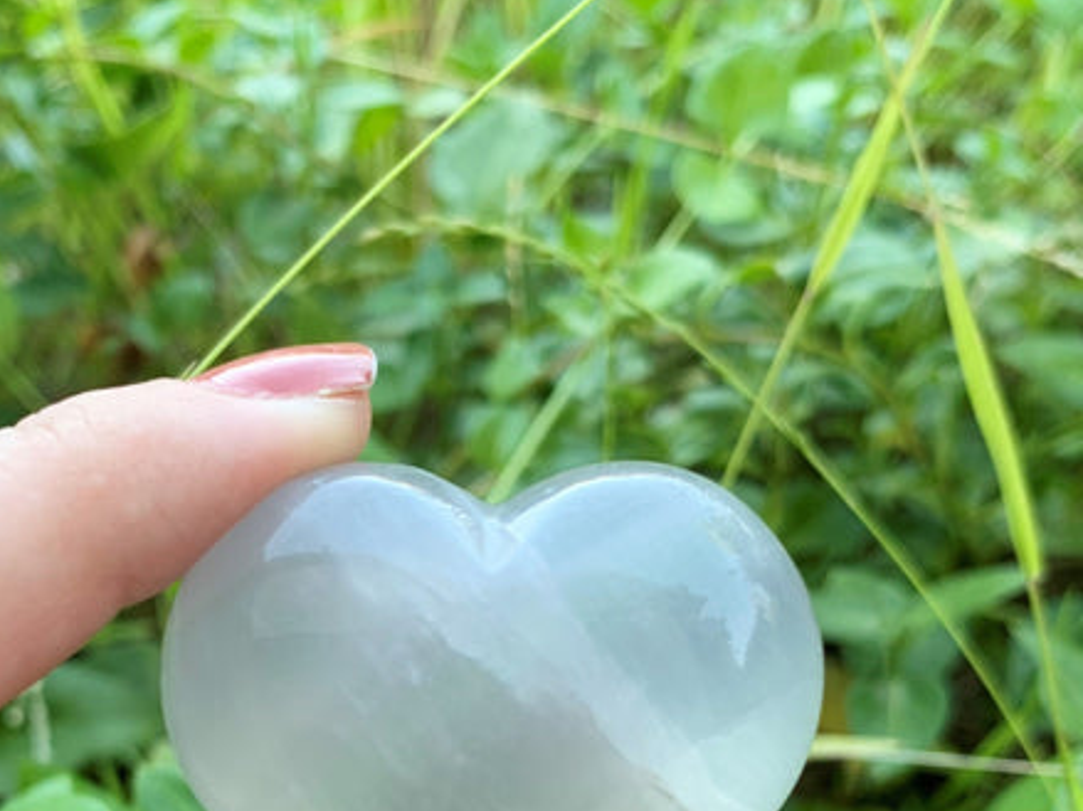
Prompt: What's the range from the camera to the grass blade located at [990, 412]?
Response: ~311 mm

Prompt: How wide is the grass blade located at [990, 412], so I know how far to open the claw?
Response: ~4 mm

